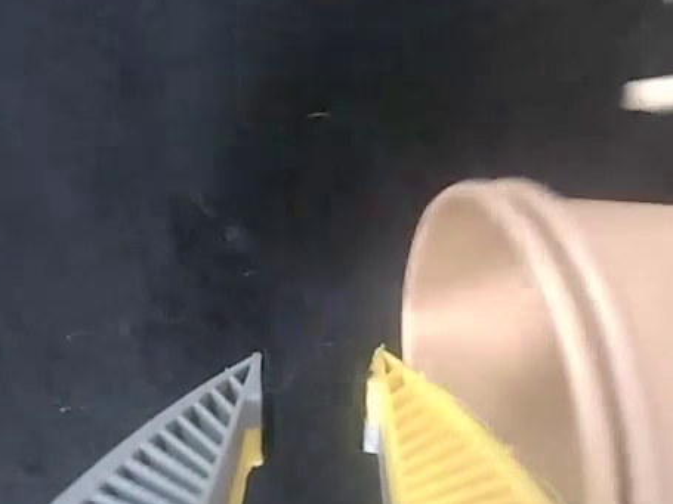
nearest to cam (the point at (379, 303)|the point at (130, 461)): The point at (130, 461)
true distance the point at (25, 145) to the point at (335, 209): 71 mm
depth reading for the point at (335, 209): 152 mm
the point at (308, 161) camera distance: 149 mm
